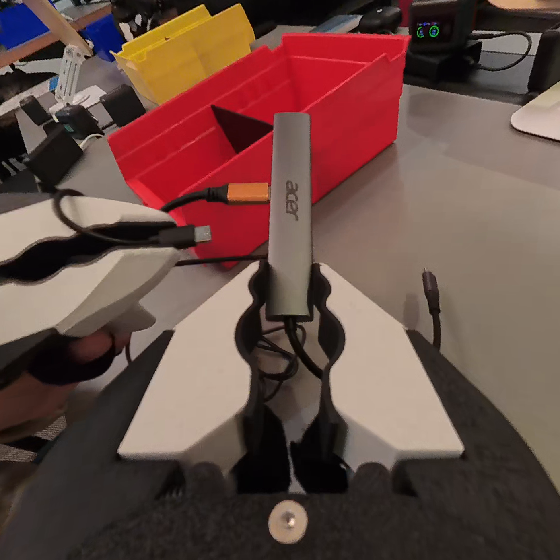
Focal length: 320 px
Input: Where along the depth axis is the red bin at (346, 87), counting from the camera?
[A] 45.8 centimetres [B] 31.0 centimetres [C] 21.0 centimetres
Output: B
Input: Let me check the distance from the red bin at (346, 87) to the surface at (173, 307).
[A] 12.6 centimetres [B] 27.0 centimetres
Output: B
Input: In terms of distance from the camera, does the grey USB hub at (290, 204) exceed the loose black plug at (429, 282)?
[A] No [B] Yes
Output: A
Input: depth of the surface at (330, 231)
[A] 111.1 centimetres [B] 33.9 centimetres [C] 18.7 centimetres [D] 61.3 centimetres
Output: B
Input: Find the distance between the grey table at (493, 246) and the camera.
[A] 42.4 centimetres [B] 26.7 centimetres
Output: B
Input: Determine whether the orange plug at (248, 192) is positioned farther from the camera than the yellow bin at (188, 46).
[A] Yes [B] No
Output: B
